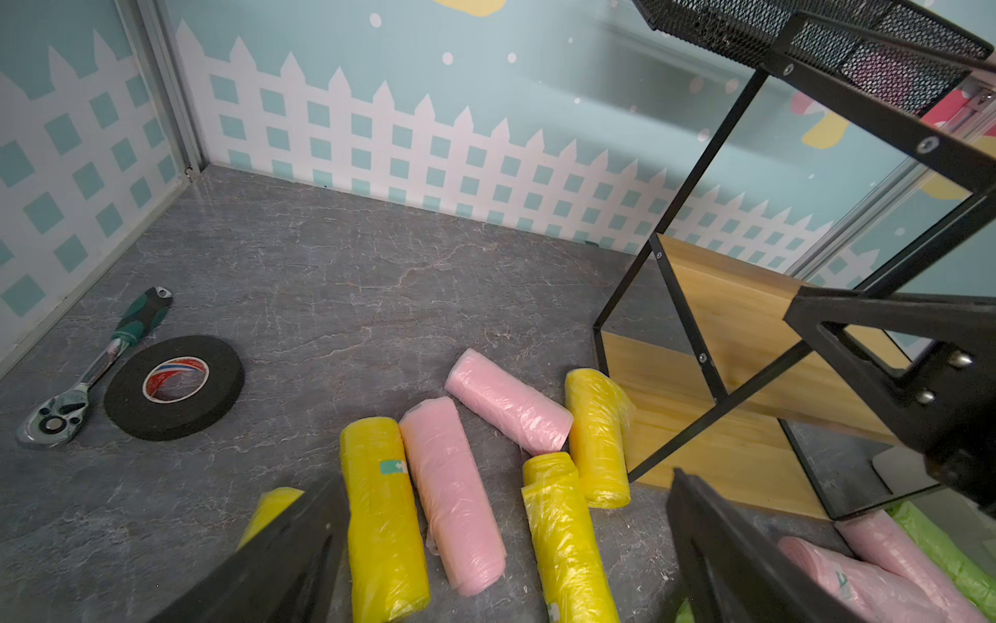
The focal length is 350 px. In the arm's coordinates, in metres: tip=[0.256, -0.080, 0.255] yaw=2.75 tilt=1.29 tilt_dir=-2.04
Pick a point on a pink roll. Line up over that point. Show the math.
Pink roll: pixel (516, 409)
Going straight down, the gripper lands at: (413, 620)
Offset right in the picture ≈ 0.073 m
Offset up in the picture ≈ 0.151 m
Picture right, in the arm's axes = (cos(yaw), sin(yaw)) = (cos(2.75), sin(2.75)) = (-0.924, 0.382)
Picture up, in the arm's axes = (-sin(yaw), cos(yaw)) = (-0.382, -0.924)
Move = offset right × picture right + offset up × picture up = 0.073 × (-0.924, 0.382) + 0.151 × (-0.382, -0.924) = (-0.125, -0.112) m
Target = tip + move = (0.256, -0.080) + (-0.125, -0.112) = (0.131, -0.192) m
Distance to move = √((-0.125)² + (-0.112)²) = 0.168 m
Already lined up (within 0.02 m)? 0.168 ≥ 0.02, so no
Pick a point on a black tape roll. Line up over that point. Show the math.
Black tape roll: pixel (153, 414)
Going straight down, the gripper lands at: (413, 620)
Offset right in the picture ≈ -0.229 m
Offset up in the picture ≈ 0.110 m
Picture right, in the arm's axes = (cos(yaw), sin(yaw)) = (cos(2.75), sin(2.75)) = (-0.924, 0.382)
Picture up, in the arm's axes = (-sin(yaw), cos(yaw)) = (-0.382, -0.924)
Move = offset right × picture right + offset up × picture up = -0.229 × (-0.924, 0.382) + 0.110 × (-0.382, -0.924) = (0.170, -0.189) m
Target = tip + move = (0.256, -0.080) + (0.170, -0.189) = (0.426, -0.269) m
Distance to move = √(0.170² + (-0.189)²) = 0.254 m
Already lined up (within 0.02 m)? 0.254 ≥ 0.02, so no
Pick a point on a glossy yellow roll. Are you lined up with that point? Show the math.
Glossy yellow roll: pixel (599, 405)
Going straight down, the gripper lands at: (413, 620)
Offset right in the picture ≈ 0.162 m
Offset up in the picture ≈ 0.163 m
Picture right, in the arm's axes = (cos(yaw), sin(yaw)) = (cos(2.75), sin(2.75)) = (-0.924, 0.382)
Picture up, in the arm's axes = (-sin(yaw), cos(yaw)) = (-0.382, -0.924)
Move = offset right × picture right + offset up × picture up = 0.162 × (-0.924, 0.382) + 0.163 × (-0.382, -0.924) = (-0.212, -0.089) m
Target = tip + move = (0.256, -0.080) + (-0.212, -0.089) = (0.044, -0.169) m
Distance to move = √((-0.212)² + (-0.089)²) = 0.230 m
Lined up (within 0.02 m)? 0.230 ≥ 0.02, so no
